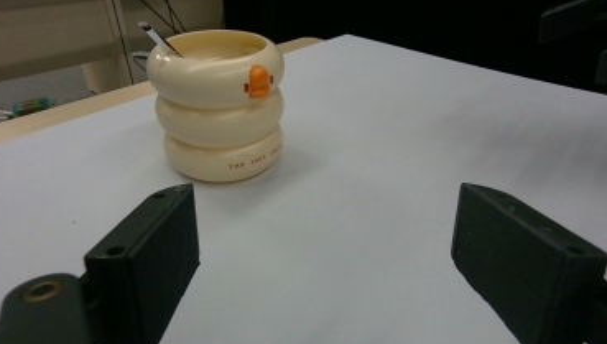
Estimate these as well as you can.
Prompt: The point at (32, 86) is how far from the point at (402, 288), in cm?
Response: They're about 215 cm apart.

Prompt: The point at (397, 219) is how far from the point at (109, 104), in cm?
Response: They're about 38 cm apart.

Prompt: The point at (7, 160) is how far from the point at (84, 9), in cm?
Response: They're about 133 cm apart.

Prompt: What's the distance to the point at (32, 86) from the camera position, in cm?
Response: Roughly 176 cm from the viewpoint.

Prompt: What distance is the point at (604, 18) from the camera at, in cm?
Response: It's roughly 28 cm from the lens.

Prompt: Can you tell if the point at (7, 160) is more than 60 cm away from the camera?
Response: Nope.

